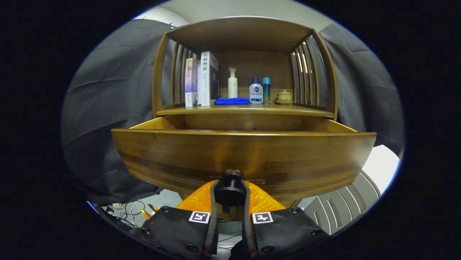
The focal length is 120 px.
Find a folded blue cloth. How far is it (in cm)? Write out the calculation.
Position in the image: (232, 102)
Edges: (215, 101), (250, 101)
Size in pixels = 250 − 215 = 35 px
True size ≈ 13.8 cm
Distance from the camera = focal length × true size / size in pixels = 120 × 13.8 / 35 = 47.3 cm
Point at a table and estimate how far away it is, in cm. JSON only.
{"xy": [245, 109], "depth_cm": 27.3}
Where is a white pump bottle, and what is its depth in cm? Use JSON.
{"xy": [232, 83], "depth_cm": 48.3}
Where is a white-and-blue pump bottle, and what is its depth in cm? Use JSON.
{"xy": [255, 91], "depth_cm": 47.9}
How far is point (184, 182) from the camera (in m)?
0.165
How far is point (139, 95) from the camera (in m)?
0.634
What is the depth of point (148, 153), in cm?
15.5
